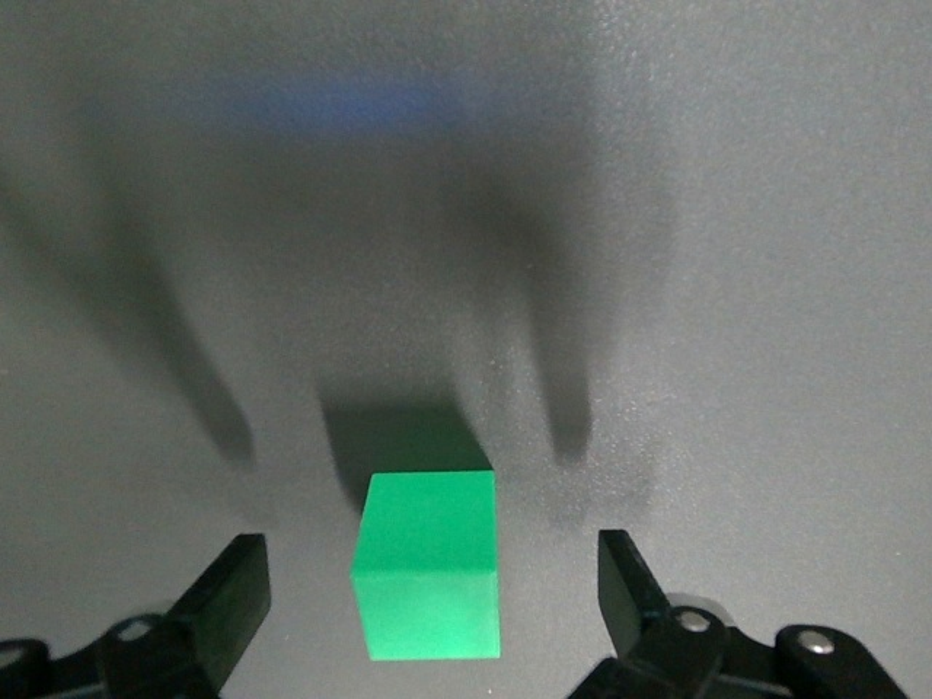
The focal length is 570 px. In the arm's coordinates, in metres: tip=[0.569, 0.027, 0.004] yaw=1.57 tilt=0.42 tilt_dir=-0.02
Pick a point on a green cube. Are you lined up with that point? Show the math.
Green cube: pixel (425, 567)
Where the gripper would land: (435, 569)
Error right in the picture ≈ 0.001 m
Error up in the picture ≈ 0.025 m
Picture right, in the arm's axes = (cos(yaw), sin(yaw)) = (cos(1.57), sin(1.57)) = (0.001, 1.000)
Picture up, in the arm's axes = (-sin(yaw), cos(yaw)) = (-1.000, 0.001)
Move = error right * picture right + error up * picture up = 0.001 * (0.001, 1.000) + 0.025 * (-1.000, 0.001) = (-0.025, 0.001) m
New position = tip + move = (0.569, 0.027) + (-0.025, 0.001) = (0.544, 0.028) m
Distance to move = sqrt((-0.025)^2 + 0.001^2) = 0.025 m
Lined up (within 0.02 m)? 0.025 >= 0.02, so no
